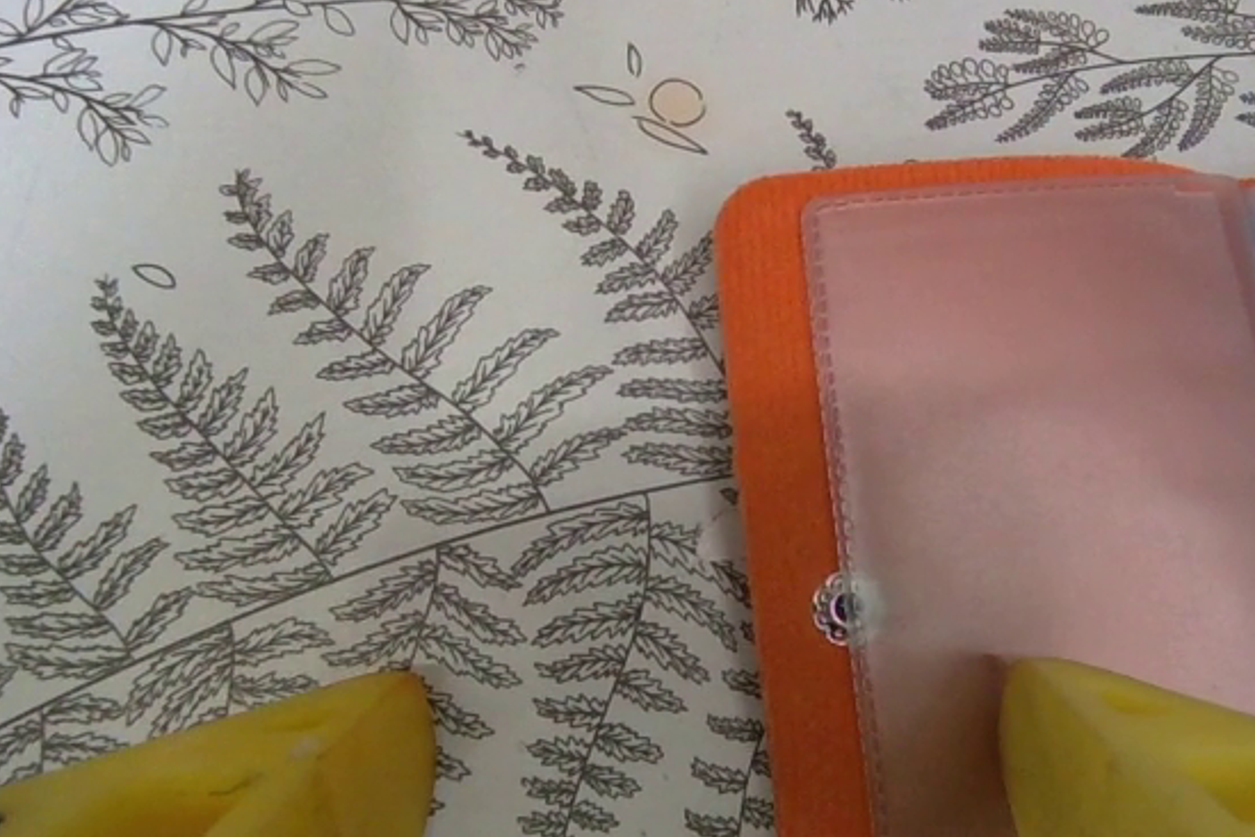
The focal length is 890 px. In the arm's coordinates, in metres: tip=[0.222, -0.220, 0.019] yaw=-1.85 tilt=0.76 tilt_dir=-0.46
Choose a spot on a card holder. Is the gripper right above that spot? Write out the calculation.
Card holder: pixel (765, 521)
Going straight down, the gripper lands at: (705, 706)
Gap right in the picture: about 0.007 m
Gap up in the picture: about 0.021 m
Picture right, in the arm's axes = (cos(yaw), sin(yaw)) = (cos(-1.85), sin(-1.85)) = (-0.276, -0.961)
Picture up, in the arm's axes = (-sin(yaw), cos(yaw)) = (0.961, -0.276)
Move = gap right * picture right + gap up * picture up = 0.007 * (-0.276, -0.961) + 0.021 * (0.961, -0.276) = (0.018, -0.013) m
New position = tip + move = (0.222, -0.220) + (0.018, -0.013) = (0.240, -0.233) m
Distance to move = sqrt(0.018^2 + (-0.013)^2) = 0.022 m
Lined up (within 0.02 m)? 0.022 >= 0.02, so no
